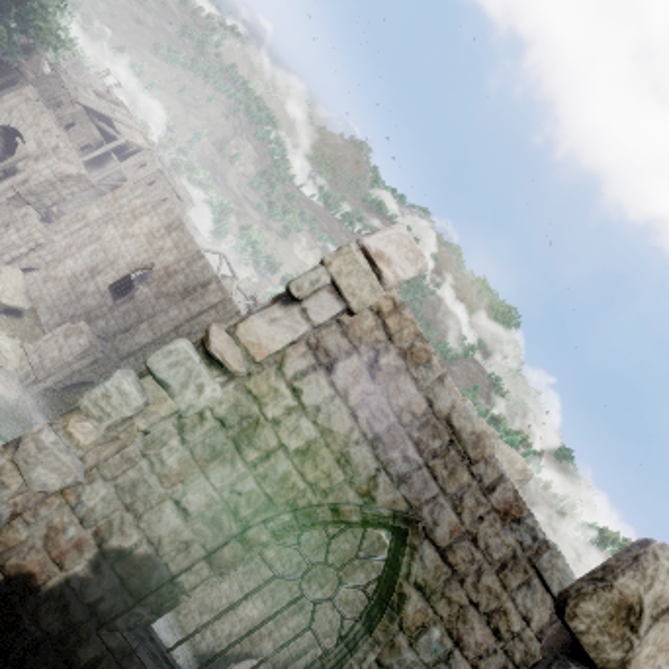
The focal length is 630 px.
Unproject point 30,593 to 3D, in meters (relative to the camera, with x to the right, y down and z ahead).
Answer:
(-2.99, 2.62, 6.97)

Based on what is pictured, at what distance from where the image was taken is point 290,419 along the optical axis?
23.6 ft

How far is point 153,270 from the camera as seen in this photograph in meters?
39.3

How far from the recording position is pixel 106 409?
4.90 m

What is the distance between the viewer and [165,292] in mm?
38591

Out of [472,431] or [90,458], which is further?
[472,431]

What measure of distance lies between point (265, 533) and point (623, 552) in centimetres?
576

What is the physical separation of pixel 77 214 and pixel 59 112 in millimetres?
17346

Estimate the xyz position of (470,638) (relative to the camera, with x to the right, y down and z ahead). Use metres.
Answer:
(1.66, 3.64, 7.36)

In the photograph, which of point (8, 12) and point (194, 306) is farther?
point (8, 12)

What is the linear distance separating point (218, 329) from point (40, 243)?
37.4 m

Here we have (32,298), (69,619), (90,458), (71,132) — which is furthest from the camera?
(71,132)

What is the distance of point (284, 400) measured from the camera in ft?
23.6

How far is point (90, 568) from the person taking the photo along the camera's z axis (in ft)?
23.0

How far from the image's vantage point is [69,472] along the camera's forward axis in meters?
4.44

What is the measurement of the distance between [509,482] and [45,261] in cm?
3853

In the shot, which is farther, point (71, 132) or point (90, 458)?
point (71, 132)

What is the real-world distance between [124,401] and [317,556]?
27.7 meters

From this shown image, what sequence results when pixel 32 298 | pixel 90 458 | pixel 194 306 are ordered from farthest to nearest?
1. pixel 32 298
2. pixel 194 306
3. pixel 90 458

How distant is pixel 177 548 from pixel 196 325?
101ft

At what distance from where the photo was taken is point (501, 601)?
740 cm

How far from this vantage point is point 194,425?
7.11 m

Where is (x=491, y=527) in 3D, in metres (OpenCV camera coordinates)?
(1.93, 2.33, 7.39)
